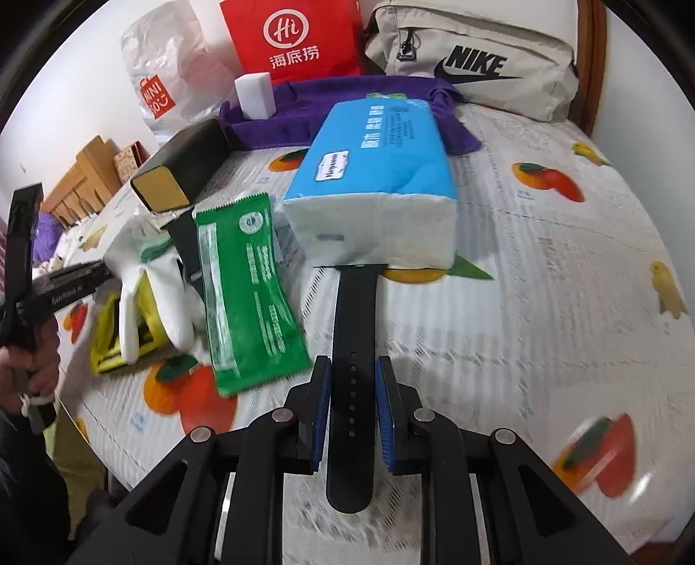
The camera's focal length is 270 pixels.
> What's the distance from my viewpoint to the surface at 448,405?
~11.2 cm
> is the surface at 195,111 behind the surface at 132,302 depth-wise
yep
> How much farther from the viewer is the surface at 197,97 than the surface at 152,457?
~23.3 cm
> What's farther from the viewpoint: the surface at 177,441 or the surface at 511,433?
the surface at 177,441
